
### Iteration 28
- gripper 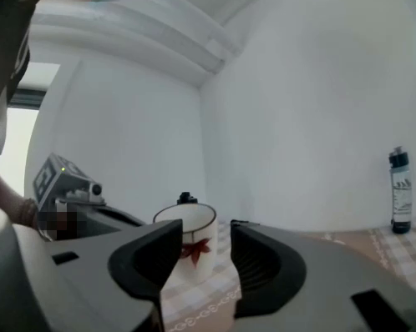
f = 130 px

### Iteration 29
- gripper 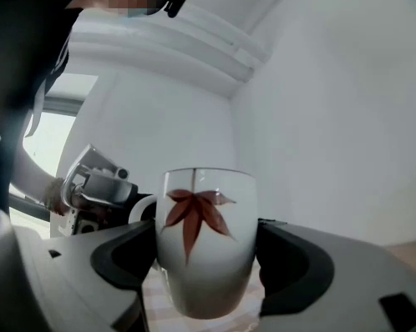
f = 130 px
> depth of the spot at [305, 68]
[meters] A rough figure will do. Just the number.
0.45
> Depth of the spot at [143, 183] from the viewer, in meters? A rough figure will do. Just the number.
0.60
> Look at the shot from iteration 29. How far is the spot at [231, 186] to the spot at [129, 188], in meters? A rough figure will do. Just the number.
0.10
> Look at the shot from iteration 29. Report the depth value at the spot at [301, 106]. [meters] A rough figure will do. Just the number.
0.50
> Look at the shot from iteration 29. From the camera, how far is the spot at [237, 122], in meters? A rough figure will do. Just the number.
0.96
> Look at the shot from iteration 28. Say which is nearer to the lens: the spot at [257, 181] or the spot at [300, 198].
spot at [300, 198]
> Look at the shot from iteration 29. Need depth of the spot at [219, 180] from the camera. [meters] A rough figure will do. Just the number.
0.06
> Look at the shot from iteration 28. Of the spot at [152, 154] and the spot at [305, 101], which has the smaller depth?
spot at [305, 101]
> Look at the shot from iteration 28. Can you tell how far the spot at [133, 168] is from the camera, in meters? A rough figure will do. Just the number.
0.63
